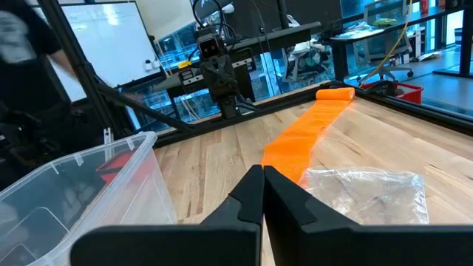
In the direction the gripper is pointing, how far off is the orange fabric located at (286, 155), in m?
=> Approximately 0.345 m.
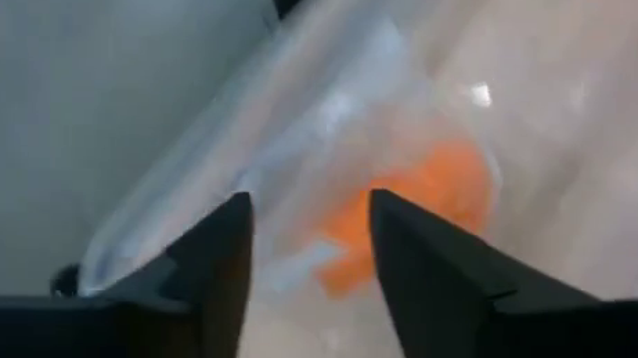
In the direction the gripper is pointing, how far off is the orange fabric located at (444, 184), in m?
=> Approximately 0.168 m.
